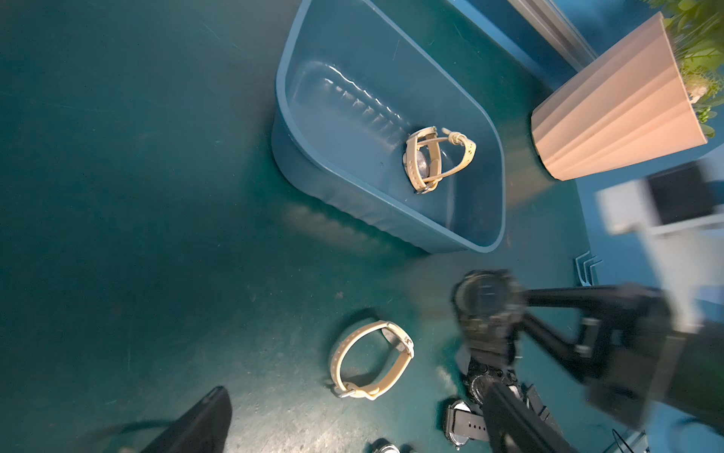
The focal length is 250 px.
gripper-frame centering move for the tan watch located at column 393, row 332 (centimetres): right by 3.0, then down by 7.5
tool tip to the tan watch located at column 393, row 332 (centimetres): 12.6
